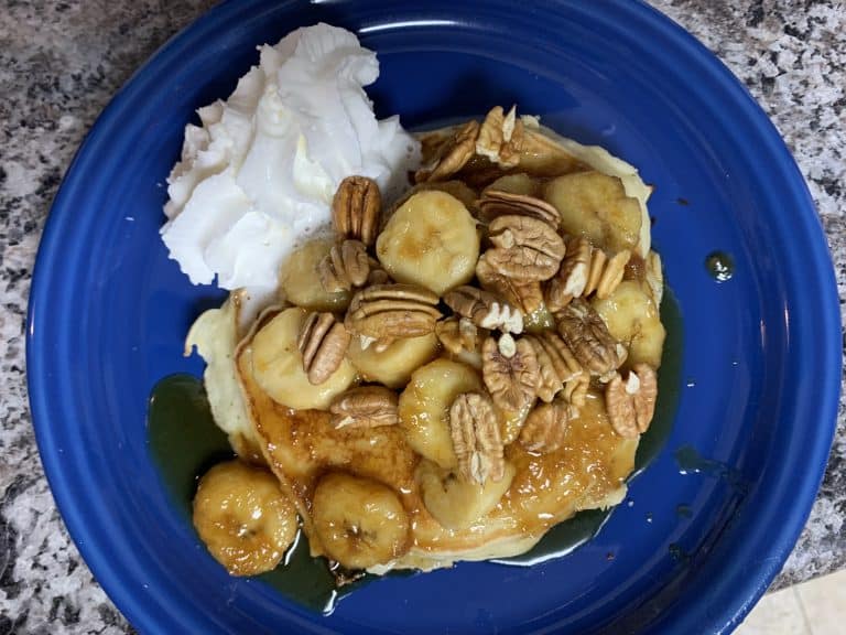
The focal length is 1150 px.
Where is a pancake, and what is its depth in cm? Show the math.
Position in the image: (391, 448)
Edge pixels: (272, 471), (659, 302)
Apparent size = √((659 − 272)² + (471 − 302)²) = 422 px
True size ≈ 13.6 cm
Distance from the camera = focal length × true size / apparent size = 1150 × 13.6 / 422 = 37.1 cm
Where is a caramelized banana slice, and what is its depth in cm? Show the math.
Position in the image: (243, 518)
Edge pixels: (216, 465), (270, 569)
Apparent size = √((270 − 216)² + (569 − 465)²) = 117 px
True size ≈ 3.8 cm
Distance from the camera = focal length × true size / apparent size = 1150 × 3.8 / 117 = 37.4 cm
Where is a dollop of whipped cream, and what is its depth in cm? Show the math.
Position in the image: (280, 158)
Edge pixels: (181, 268), (372, 52)
Apparent size = √((372 − 181)² + (268 − 52)²) = 288 px
True size ≈ 9.1 cm
Distance from the camera = focal length × true size / apparent size = 1150 × 9.1 / 288 = 36.3 cm
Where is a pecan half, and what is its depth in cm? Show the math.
Position in the image: (392, 311)
Edge pixels: (347, 314), (440, 311)
Apparent size = √((440 − 347)² + (314 − 311)²) = 93 px
True size ≈ 2.7 cm
Distance from the camera = focal length × true size / apparent size = 1150 × 2.7 / 93 = 33.4 cm
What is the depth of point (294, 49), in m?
0.360
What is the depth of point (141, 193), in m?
0.389
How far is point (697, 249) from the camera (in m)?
0.397
